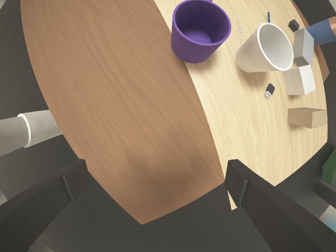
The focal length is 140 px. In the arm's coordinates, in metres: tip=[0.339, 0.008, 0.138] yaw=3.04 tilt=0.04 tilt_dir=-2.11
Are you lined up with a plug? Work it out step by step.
Plug: pixel (270, 91)
Where the gripper would land: (161, 129)
Error right in the image ≈ 0.211 m
Error up in the image ≈ 0.074 m
Image right, in the arm's axes = (cos(yaw), sin(yaw)) = (cos(3.04), sin(3.04)) = (-0.995, 0.101)
Image up, in the arm's axes = (-sin(yaw), cos(yaw)) = (-0.101, -0.995)
Move = error right × image right + error up × image up = 0.211 × (-0.995, 0.101) + 0.074 × (-0.101, -0.995) = (-0.217, -0.052) m
Goal = tip + move = (0.339, 0.008) + (-0.217, -0.052) = (0.122, -0.044) m
Length of the move = √((-0.217)² + (-0.052)²) = 0.223 m
Lined up (within 0.02 m)? 0.223 ≥ 0.02, so no
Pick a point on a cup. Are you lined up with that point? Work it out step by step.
Cup: pixel (271, 48)
Where the gripper would land: (161, 129)
Error right in the image ≈ 0.187 m
Error up in the image ≈ 0.145 m
Image right, in the arm's axes = (cos(yaw), sin(yaw)) = (cos(3.04), sin(3.04)) = (-0.995, 0.101)
Image up, in the arm's axes = (-sin(yaw), cos(yaw)) = (-0.101, -0.995)
Move = error right × image right + error up × image up = 0.187 × (-0.995, 0.101) + 0.145 × (-0.101, -0.995) = (-0.201, -0.125) m
Goal = tip + move = (0.339, 0.008) + (-0.201, -0.125) = (0.138, -0.117) m
Length of the move = √((-0.201)² + (-0.125)²) = 0.237 m
Lined up (within 0.02 m)? 0.237 ≥ 0.02, so no
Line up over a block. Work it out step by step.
Block: pixel (301, 48)
Where the gripper would land: (161, 129)
Error right in the image ≈ 0.312 m
Error up in the image ≈ 0.183 m
Image right, in the arm's axes = (cos(yaw), sin(yaw)) = (cos(3.04), sin(3.04)) = (-0.995, 0.101)
Image up, in the arm's axes = (-sin(yaw), cos(yaw)) = (-0.101, -0.995)
Move = error right × image right + error up × image up = 0.312 × (-0.995, 0.101) + 0.183 × (-0.101, -0.995) = (-0.329, -0.151) m
Goal = tip + move = (0.339, 0.008) + (-0.329, -0.151) = (0.010, -0.143) m
Length of the move = √((-0.329)² + (-0.151)²) = 0.362 m
Lined up before moving (within 0.02 m)? 0.362 ≥ 0.02, so no
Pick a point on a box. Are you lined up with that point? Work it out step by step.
Box: pixel (307, 117)
Where the gripper would land: (161, 129)
Error right in the image ≈ 0.279 m
Error up in the image ≈ 0.029 m
Image right, in the arm's axes = (cos(yaw), sin(yaw)) = (cos(3.04), sin(3.04)) = (-0.995, 0.101)
Image up, in the arm's axes = (-sin(yaw), cos(yaw)) = (-0.101, -0.995)
Move = error right × image right + error up × image up = 0.279 × (-0.995, 0.101) + 0.029 × (-0.101, -0.995) = (-0.281, -0.001) m
Goal = tip + move = (0.339, 0.008) + (-0.281, -0.001) = (0.058, 0.007) m
Length of the move = √((-0.281)² + (-0.001)²) = 0.281 m
Lined up (within 0.02 m)? 0.281 ≥ 0.02, so no
